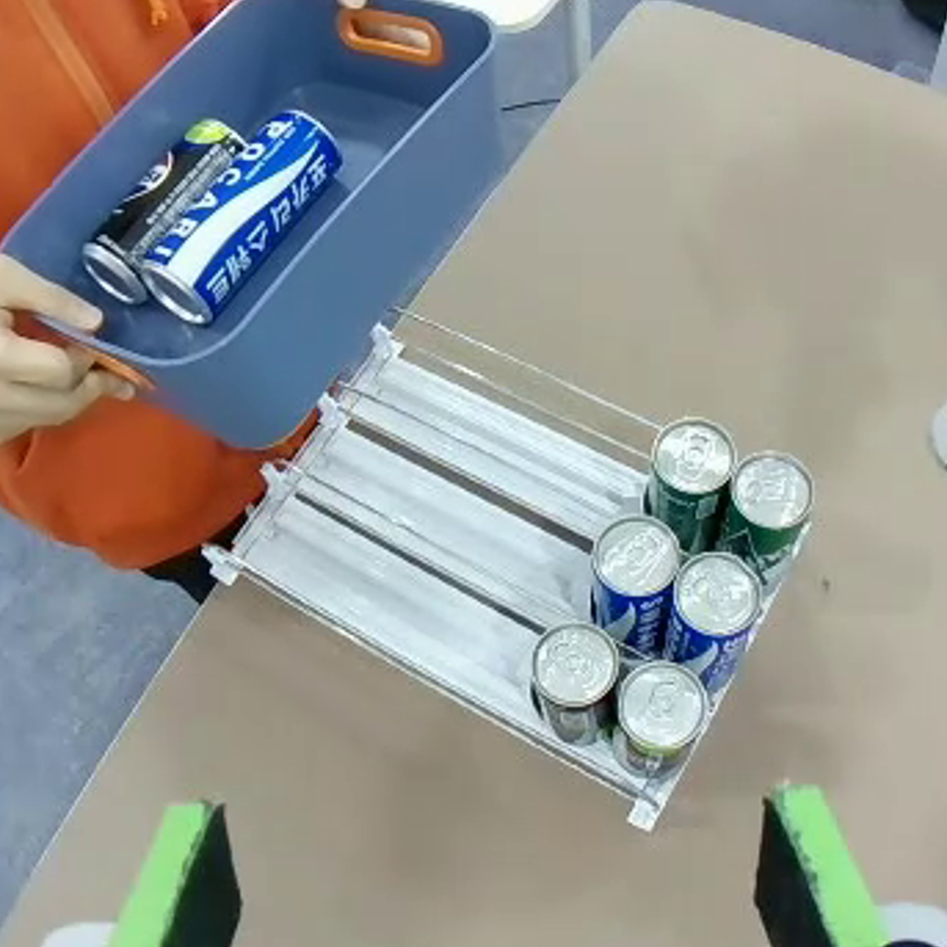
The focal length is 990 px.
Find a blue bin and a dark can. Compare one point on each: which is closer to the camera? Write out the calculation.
Blue bin: pixel (213, 365), depth ≈ 47.7 cm
Dark can: pixel (578, 669), depth ≈ 56.9 cm
Compare the depths: 47.7 < 56.9
Answer: blue bin
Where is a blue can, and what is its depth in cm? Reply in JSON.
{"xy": [202, 260], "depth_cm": 52.8}
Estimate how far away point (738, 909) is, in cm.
61.4
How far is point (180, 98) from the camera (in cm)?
56.7
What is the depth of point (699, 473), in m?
0.593
